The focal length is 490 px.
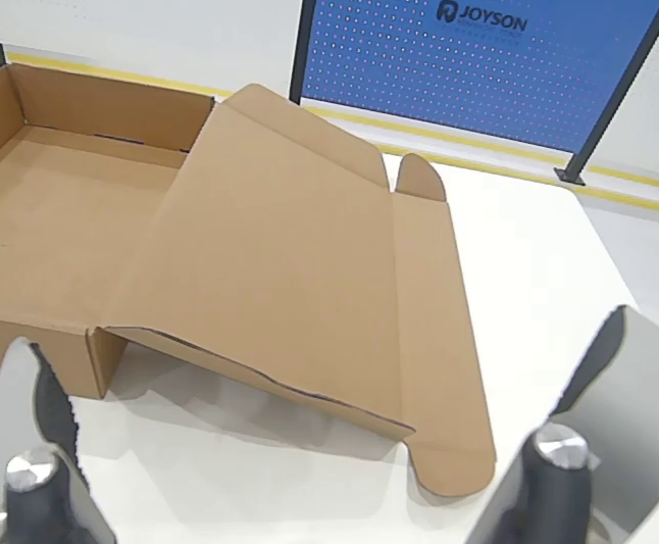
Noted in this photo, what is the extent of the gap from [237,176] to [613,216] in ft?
7.556

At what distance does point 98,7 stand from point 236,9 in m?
0.623

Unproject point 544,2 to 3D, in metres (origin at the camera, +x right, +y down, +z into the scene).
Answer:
(0.881, -1.101, 2.109)

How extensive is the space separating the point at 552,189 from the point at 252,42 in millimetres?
1984

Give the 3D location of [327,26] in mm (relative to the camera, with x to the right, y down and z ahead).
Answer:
(-7, -1067, 2214)

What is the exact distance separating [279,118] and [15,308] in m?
0.308

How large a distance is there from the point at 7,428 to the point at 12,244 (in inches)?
14.18

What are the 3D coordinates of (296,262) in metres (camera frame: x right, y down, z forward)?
(-0.024, -0.006, 0.367)

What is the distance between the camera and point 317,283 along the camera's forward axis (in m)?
0.361

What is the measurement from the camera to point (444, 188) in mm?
549

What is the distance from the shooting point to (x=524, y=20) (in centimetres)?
215.9

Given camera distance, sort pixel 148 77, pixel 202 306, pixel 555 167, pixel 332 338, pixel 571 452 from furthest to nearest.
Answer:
pixel 555 167 > pixel 148 77 > pixel 332 338 > pixel 202 306 > pixel 571 452

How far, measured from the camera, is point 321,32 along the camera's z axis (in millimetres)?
2230

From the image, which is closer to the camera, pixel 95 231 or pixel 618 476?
pixel 618 476

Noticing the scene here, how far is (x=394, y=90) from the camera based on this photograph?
7.815 ft

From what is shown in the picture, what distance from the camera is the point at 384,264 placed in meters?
0.426

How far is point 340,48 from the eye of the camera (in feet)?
7.447

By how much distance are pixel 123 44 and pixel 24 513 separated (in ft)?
8.623

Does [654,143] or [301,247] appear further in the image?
[654,143]

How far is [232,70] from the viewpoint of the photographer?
2.345 metres

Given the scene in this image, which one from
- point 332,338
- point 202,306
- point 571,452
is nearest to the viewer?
point 571,452

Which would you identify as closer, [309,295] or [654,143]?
[309,295]

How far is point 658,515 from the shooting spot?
1.036 ft
